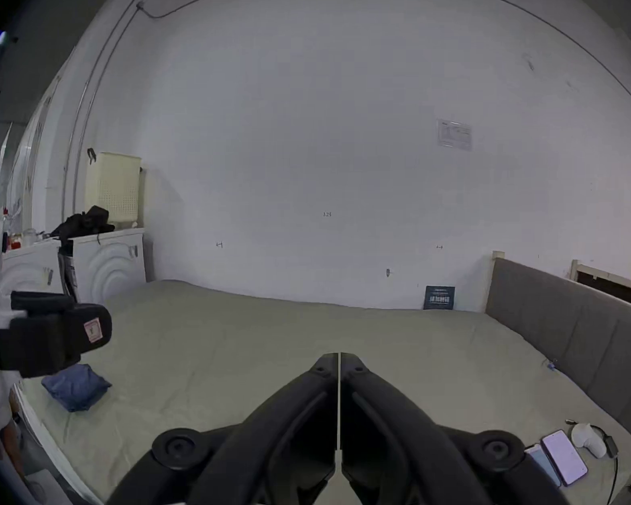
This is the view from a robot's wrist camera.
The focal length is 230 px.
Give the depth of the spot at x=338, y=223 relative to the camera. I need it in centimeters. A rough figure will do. It's about 117 cm away.
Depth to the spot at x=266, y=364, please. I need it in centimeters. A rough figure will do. It's 62 cm away.
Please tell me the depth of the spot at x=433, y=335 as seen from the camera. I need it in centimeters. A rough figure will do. Depth: 79 cm.
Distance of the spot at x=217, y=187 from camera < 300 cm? yes
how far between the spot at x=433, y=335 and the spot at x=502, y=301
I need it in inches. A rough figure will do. 17 in
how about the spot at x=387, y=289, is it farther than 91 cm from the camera yes
